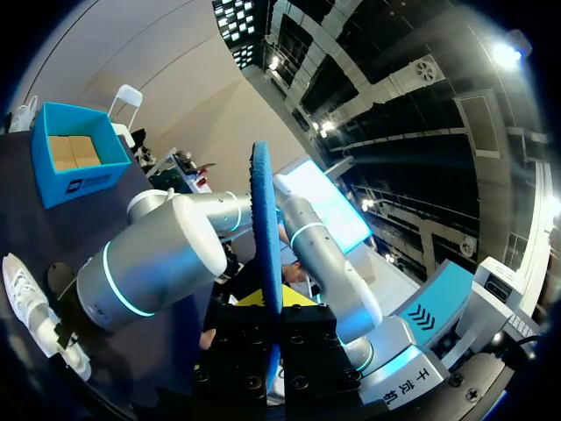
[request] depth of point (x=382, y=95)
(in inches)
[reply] 120.9in
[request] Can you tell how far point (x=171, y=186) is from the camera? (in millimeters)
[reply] 1644mm
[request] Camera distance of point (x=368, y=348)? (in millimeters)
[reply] 341mm
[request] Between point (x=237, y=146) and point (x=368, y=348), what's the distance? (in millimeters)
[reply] 2317mm
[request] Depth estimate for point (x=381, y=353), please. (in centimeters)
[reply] 33.6cm
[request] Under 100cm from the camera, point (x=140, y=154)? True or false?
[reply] false
